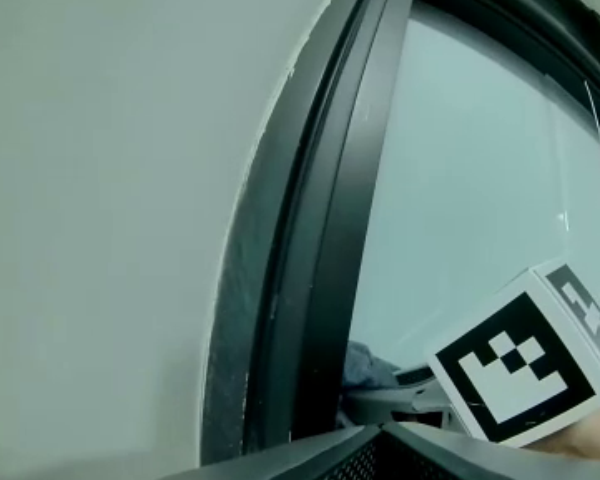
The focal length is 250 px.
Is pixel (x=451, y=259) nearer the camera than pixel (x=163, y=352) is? No.
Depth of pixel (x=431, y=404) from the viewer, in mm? It's about 102 mm away.
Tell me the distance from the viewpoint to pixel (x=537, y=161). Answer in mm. About 324 mm.
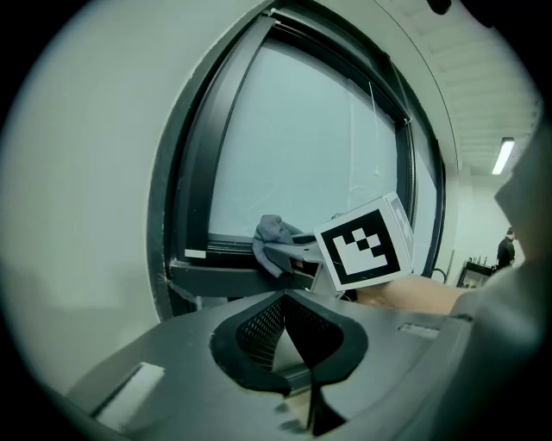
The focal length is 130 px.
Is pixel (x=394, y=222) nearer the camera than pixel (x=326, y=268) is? Yes.
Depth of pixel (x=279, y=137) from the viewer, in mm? It's about 301 mm away.
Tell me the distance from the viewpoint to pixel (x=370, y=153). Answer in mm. About 431 mm.
